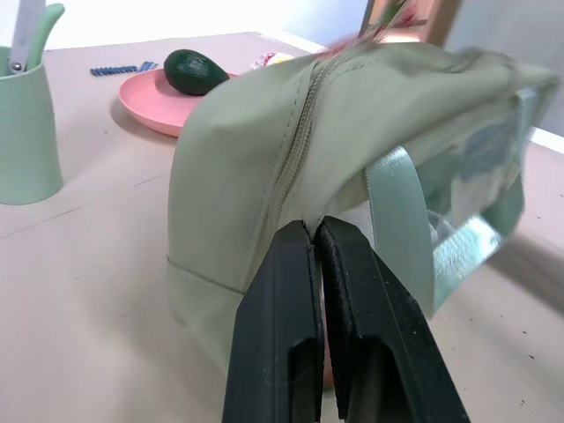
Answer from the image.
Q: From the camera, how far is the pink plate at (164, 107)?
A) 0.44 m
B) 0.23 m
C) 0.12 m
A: A
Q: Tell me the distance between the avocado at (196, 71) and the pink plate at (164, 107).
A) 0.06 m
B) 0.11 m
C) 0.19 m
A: A
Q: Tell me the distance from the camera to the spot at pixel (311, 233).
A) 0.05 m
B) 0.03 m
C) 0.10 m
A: C
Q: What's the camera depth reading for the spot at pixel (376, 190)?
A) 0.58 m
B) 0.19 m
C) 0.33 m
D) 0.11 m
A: D
